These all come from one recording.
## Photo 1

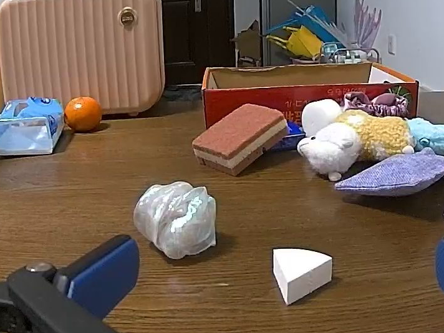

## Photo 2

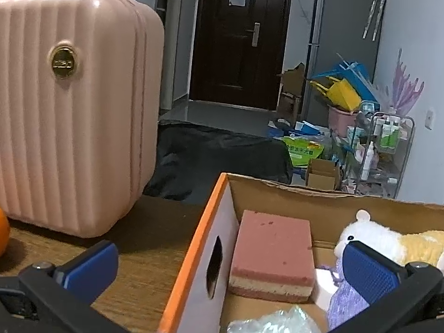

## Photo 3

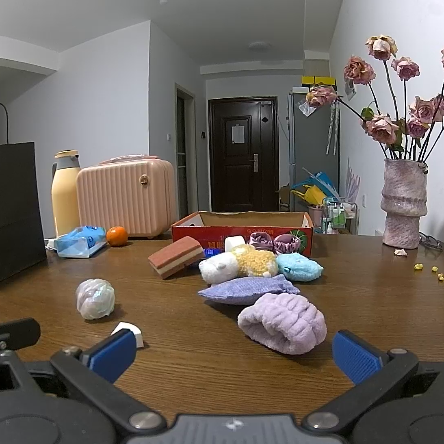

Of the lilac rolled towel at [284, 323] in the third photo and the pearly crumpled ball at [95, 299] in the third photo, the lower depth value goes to the lilac rolled towel.
